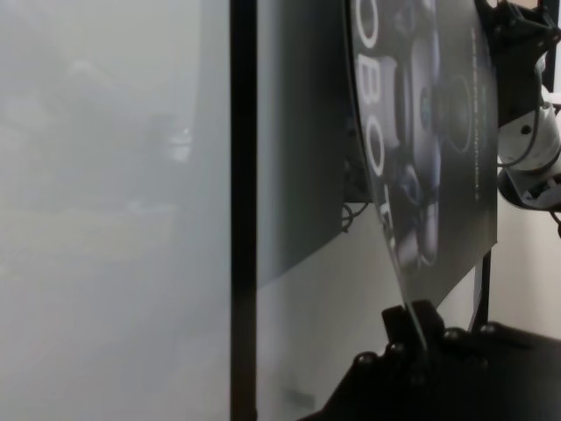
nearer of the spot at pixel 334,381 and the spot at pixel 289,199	The spot at pixel 289,199
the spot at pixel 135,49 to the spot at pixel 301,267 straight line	11.3 cm
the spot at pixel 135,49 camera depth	11.2 cm
